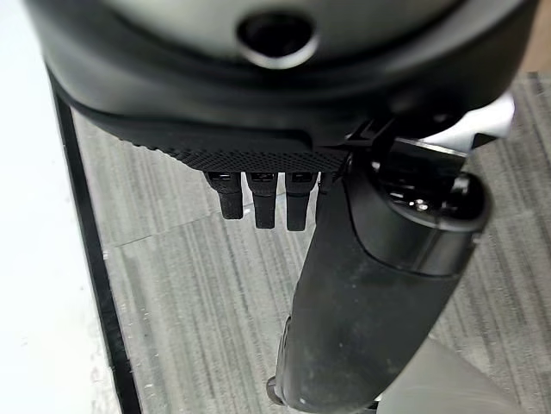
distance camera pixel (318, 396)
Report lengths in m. Its depth is about 0.078 meters.
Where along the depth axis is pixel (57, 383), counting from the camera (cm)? 49.2 centimeters, roughly.
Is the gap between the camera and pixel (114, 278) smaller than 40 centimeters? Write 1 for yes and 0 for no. 0
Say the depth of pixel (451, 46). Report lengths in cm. Approximately 4.3 centimeters.
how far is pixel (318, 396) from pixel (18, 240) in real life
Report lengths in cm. Close to 68.8 centimeters.
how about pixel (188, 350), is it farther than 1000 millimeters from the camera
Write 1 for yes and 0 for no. 0
